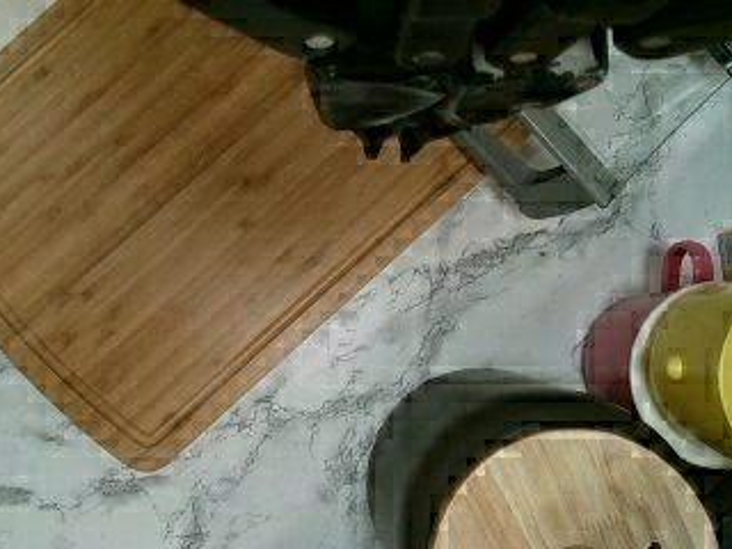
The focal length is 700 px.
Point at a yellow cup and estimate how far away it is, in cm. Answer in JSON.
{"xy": [698, 367], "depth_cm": 36.5}
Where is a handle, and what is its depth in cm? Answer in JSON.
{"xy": [538, 172], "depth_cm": 47.3}
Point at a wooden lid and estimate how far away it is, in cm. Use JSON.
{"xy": [561, 492], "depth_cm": 35.7}
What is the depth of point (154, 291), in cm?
49.4
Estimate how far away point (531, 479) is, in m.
0.36
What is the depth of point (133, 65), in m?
0.50
